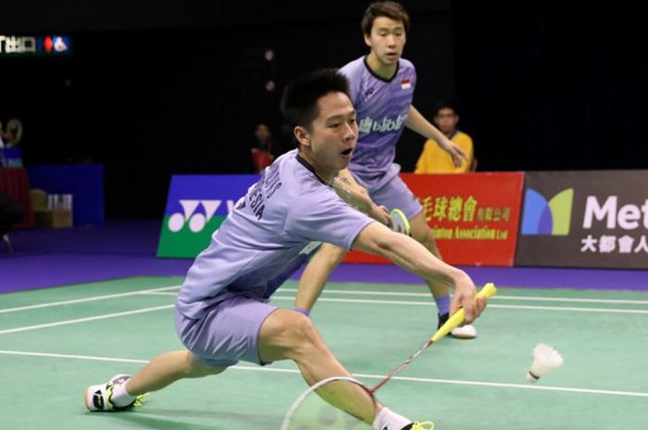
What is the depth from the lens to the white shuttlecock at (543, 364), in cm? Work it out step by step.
Opposite edges: (538, 343), (538, 380)
True size across the view ≈ 12.0 cm
Apparent size = 380 - 343 = 37 px
Focal length ≈ 1740 px
Depth = focal length * true size / apparent size = 1740 * 12.0 / 37 = 564.3 cm
